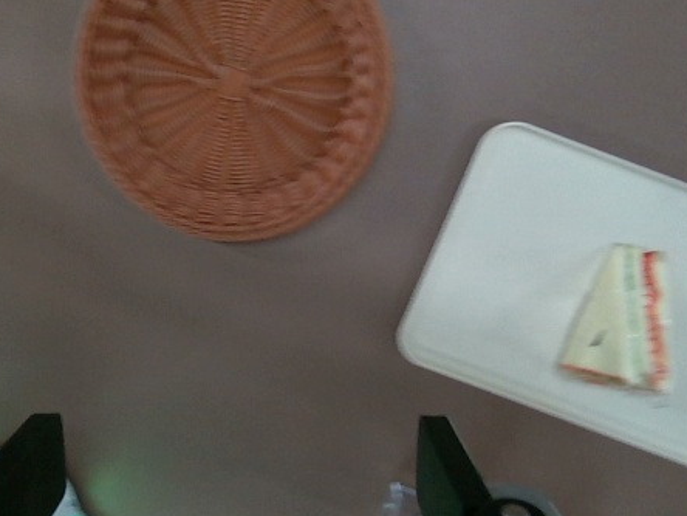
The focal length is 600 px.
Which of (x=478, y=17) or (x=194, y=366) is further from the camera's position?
(x=194, y=366)

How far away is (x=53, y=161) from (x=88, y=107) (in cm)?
10.1

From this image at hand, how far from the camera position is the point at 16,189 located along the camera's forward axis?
0.613m

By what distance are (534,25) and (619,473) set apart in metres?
0.479

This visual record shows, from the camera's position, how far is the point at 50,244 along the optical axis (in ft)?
2.060

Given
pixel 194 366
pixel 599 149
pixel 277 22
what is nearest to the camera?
pixel 277 22

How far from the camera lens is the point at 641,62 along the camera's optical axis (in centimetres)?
57.9

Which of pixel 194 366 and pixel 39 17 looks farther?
pixel 194 366

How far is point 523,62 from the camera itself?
1.901 feet

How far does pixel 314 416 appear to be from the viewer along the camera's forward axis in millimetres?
674

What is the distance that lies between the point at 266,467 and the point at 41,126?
450mm

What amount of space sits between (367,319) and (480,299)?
118 millimetres

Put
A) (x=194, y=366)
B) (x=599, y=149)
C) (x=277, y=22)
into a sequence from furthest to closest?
(x=194, y=366)
(x=599, y=149)
(x=277, y=22)

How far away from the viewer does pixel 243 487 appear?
2.289ft

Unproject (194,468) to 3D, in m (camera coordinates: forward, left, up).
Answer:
(0.692, 0.174, -0.243)

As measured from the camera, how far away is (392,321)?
25.42 inches

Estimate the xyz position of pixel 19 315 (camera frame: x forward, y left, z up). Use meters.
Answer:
(0.648, 0.365, -0.065)

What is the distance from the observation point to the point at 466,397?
2.185 ft

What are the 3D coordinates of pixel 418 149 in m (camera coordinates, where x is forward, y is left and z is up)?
(0.600, -0.073, 0.108)

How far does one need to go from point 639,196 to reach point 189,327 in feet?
1.571

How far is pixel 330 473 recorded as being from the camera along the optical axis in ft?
2.268

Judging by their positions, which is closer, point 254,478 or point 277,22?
point 277,22

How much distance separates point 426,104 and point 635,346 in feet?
0.966
